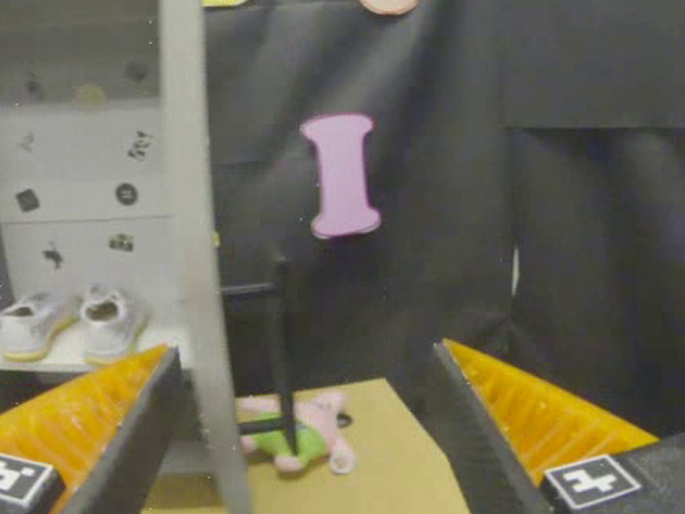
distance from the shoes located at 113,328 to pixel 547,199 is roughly 39.9 inches
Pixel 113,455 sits 3.8 inches from the camera.
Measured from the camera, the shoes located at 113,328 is 24.5 inches away.
